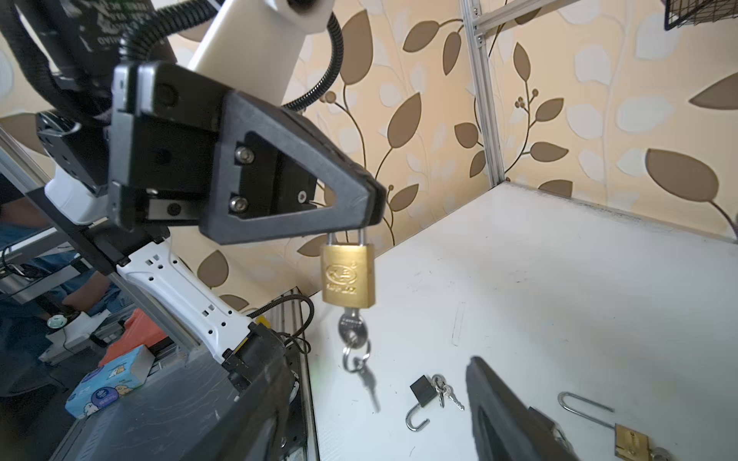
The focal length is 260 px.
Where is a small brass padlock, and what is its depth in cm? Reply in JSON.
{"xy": [348, 275], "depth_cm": 10.8}
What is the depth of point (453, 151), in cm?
81.1
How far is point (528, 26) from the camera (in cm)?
58.1
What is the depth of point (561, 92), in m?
0.579
